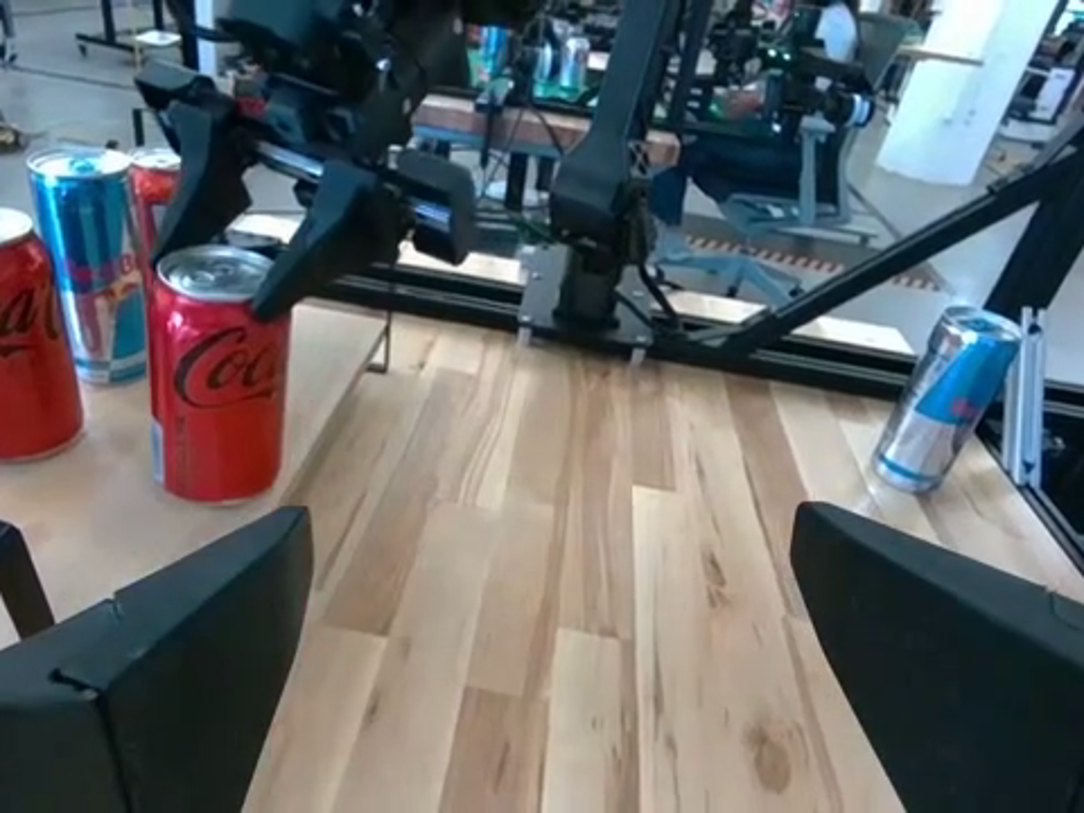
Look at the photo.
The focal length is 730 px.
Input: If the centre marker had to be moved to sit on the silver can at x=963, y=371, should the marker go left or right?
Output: right
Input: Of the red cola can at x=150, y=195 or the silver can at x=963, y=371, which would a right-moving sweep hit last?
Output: the silver can
